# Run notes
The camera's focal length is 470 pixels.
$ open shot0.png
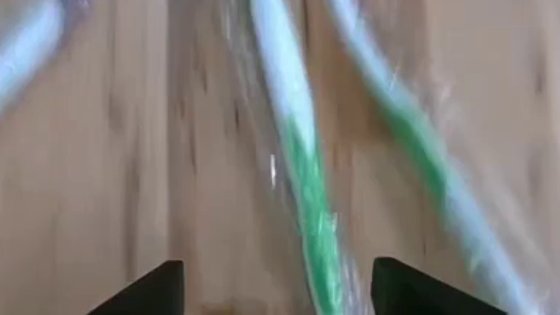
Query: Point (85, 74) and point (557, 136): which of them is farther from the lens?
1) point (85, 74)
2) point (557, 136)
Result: 2) point (557, 136)
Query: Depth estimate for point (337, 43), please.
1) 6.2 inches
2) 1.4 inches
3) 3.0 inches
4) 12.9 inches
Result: 1) 6.2 inches
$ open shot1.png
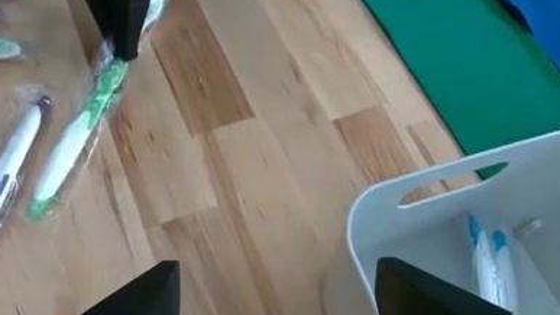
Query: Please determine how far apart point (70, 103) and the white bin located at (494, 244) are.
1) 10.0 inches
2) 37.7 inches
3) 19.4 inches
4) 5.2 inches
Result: 1) 10.0 inches
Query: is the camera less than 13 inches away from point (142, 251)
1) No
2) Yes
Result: 2) Yes
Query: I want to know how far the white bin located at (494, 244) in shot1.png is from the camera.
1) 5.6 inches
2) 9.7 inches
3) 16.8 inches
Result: 2) 9.7 inches
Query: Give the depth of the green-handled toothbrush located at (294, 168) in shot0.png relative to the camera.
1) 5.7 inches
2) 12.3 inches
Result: 1) 5.7 inches
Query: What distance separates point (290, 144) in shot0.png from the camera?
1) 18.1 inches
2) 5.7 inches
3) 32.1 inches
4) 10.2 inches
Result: 2) 5.7 inches
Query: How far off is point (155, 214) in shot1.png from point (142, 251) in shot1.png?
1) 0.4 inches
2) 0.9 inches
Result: 2) 0.9 inches
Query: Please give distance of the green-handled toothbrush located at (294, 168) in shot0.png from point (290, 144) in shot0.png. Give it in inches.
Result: 0.3 inches
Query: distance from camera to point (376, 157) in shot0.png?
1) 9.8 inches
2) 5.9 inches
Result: 2) 5.9 inches
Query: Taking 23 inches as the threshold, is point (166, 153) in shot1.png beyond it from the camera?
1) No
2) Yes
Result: 1) No
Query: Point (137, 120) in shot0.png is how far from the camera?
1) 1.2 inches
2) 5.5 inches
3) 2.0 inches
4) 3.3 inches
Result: 2) 5.5 inches
